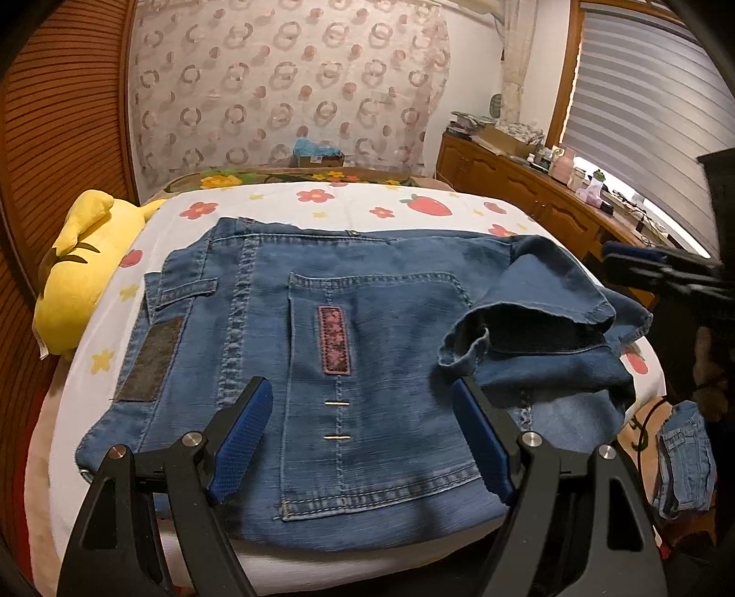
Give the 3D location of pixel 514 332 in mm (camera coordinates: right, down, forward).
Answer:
(96, 22, 171)

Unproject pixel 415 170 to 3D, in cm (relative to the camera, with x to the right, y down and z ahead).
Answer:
(37.7, -101.2, 209.5)

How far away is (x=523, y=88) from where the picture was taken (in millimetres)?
1499

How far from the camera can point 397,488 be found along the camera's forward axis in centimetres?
11.5

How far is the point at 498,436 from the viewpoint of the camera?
0.235ft

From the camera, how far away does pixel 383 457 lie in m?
0.125

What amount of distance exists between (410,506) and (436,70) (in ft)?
7.818

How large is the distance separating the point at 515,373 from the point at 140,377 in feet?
0.765

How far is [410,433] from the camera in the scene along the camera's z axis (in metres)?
0.135

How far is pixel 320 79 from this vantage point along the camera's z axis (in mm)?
1497

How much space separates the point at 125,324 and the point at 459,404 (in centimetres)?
24.7

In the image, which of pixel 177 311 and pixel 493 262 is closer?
pixel 177 311

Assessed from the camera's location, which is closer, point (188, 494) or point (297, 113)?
point (188, 494)

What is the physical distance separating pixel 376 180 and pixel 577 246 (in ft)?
3.488

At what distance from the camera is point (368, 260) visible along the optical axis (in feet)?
0.738

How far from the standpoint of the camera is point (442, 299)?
205mm

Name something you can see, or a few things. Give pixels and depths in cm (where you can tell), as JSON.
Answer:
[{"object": "white flower-print bed", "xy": [322, 202], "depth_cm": 36.8}, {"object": "wooden dresser", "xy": [531, 197], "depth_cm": 138.0}, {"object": "yellow plush toy", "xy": [85, 272]}]

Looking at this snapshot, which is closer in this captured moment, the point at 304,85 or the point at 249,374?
the point at 249,374
